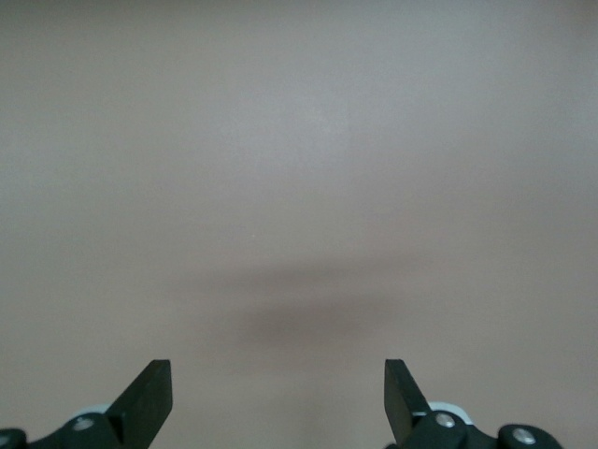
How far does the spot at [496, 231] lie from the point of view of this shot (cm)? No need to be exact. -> about 60 cm
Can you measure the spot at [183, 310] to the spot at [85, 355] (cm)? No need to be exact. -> about 20 cm
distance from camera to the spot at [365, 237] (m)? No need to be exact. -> about 0.60 m
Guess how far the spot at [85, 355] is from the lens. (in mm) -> about 639 mm
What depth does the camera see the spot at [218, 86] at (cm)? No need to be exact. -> about 57 cm
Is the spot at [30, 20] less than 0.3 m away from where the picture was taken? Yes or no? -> no
